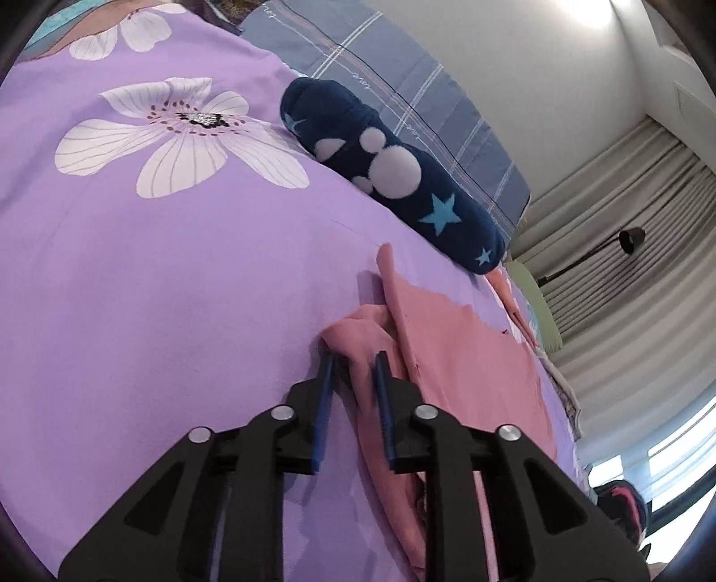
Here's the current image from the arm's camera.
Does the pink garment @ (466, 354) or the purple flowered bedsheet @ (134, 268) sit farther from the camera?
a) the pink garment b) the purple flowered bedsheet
a
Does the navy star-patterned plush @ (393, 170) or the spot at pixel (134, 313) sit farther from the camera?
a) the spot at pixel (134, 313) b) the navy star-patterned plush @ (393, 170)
b
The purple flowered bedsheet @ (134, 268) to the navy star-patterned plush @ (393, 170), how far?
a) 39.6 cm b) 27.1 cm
b
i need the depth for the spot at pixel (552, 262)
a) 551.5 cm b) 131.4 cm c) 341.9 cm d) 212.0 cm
b
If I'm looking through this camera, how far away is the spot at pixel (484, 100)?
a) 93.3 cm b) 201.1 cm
a
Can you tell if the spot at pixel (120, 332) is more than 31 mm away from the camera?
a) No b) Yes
b
